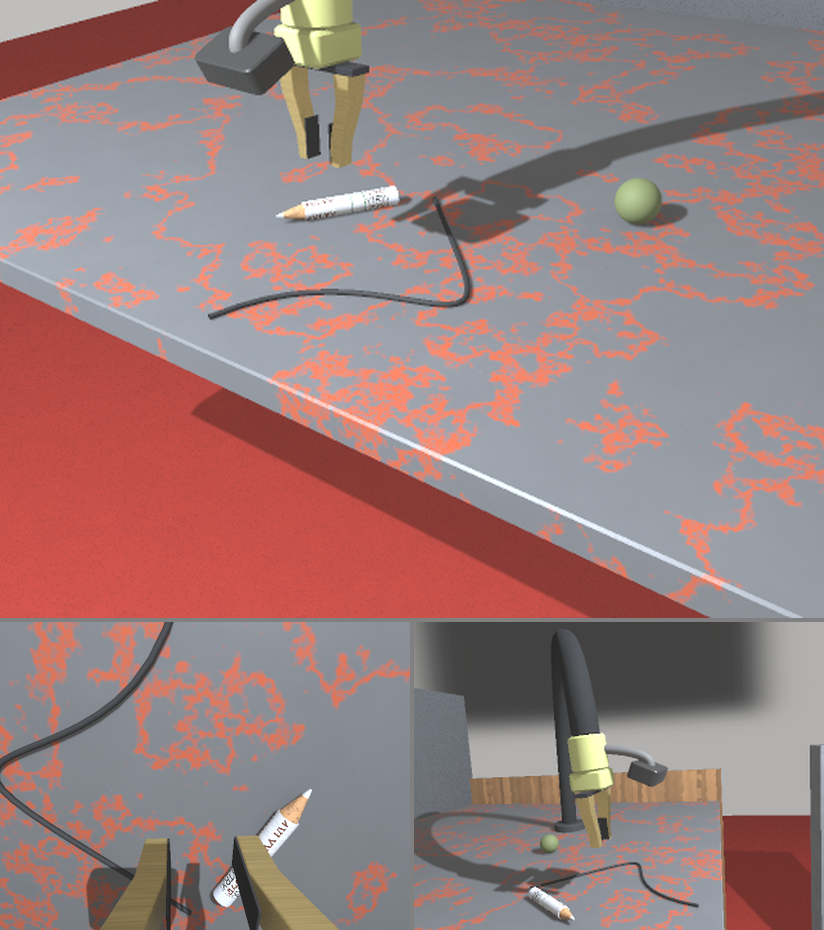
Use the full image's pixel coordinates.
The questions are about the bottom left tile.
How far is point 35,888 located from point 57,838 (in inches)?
2.47

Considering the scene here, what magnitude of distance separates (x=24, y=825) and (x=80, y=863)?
5.7 centimetres

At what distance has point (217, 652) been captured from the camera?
16.8cm

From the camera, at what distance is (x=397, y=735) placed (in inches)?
7.91

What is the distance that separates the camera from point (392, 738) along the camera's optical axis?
0.662ft

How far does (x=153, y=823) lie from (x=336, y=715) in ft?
0.513

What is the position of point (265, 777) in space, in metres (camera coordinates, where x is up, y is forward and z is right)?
(-0.001, 0.204, 0.044)

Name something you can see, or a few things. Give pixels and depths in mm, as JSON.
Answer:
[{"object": "marker", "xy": [271, 840], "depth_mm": 205}]

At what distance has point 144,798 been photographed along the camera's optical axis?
0.201 m

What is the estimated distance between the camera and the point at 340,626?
0.170m

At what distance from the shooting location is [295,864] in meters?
0.238

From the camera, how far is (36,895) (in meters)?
0.227

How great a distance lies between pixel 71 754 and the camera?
0.182 m

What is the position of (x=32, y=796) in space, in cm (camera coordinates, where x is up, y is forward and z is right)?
(-1.6, 19.1, -13.6)

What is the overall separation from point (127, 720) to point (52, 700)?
2.04 inches
